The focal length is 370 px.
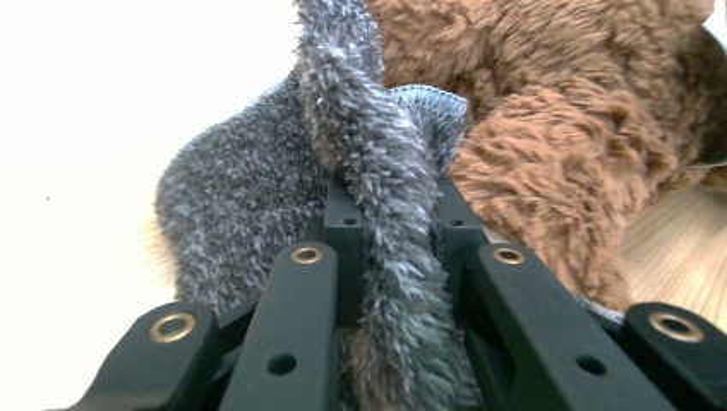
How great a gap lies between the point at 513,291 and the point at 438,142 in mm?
67

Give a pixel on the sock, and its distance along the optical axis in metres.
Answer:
(378, 172), 0.092 metres

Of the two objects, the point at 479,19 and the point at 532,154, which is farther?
the point at 479,19

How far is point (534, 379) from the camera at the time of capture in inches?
2.04

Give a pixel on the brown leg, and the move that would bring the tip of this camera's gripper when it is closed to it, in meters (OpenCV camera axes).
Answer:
(549, 129), offset (0.081, -0.031, 0.064)

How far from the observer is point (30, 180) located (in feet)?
0.529

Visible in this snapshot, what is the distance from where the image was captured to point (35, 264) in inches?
5.66

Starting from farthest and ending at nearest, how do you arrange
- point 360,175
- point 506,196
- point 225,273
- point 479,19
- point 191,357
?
point 479,19
point 506,196
point 225,273
point 360,175
point 191,357

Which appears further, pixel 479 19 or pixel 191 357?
pixel 479 19

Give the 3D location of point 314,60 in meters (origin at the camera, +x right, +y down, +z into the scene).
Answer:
(-0.014, -0.041, 0.105)

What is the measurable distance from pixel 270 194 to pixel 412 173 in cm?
6.0

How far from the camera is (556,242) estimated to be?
143 millimetres

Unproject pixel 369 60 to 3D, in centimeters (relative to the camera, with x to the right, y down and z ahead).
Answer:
(0.2, -4.6, 11.7)

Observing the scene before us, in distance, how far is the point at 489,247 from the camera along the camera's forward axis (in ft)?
0.258

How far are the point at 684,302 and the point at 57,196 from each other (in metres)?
0.321

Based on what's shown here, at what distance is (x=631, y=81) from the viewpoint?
0.187 m

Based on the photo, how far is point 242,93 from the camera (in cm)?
21.7

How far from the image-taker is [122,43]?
0.713 feet

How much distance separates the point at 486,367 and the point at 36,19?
290mm
